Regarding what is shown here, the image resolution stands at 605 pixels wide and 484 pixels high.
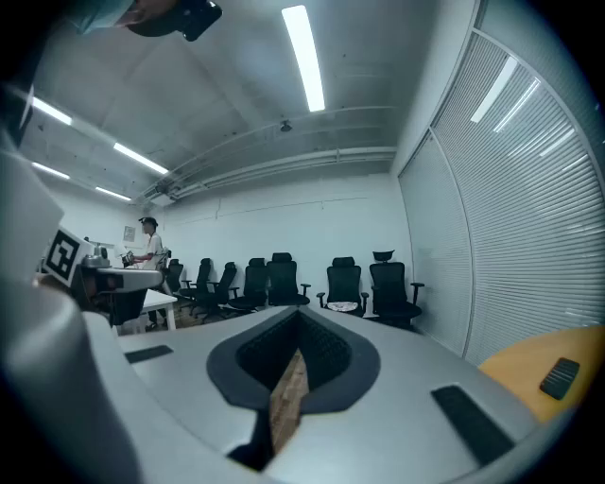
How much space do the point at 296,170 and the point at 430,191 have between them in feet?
7.647

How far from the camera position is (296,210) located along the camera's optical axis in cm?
259.7

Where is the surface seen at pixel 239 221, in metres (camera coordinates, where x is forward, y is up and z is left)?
(2.862, 0.377, 1.319)

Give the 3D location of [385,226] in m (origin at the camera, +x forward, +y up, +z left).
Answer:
(2.182, 0.219, -1.386)

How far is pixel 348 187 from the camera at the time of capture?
2.435m

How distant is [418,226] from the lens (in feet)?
5.230

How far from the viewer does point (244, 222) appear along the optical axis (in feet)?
9.284

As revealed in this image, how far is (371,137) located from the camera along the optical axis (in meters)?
2.268

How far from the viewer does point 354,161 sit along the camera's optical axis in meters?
2.130

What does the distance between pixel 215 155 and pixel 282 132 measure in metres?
1.854

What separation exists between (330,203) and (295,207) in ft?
2.115

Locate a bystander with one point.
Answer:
(149,249)

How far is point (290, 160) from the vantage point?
7.057 ft

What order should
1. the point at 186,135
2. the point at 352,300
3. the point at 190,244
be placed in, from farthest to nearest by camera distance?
the point at 190,244, the point at 186,135, the point at 352,300

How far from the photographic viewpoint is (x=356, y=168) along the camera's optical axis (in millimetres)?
2450

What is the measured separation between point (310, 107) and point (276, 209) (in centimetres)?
178.7

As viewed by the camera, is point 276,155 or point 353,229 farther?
point 276,155

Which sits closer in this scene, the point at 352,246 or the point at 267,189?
the point at 352,246
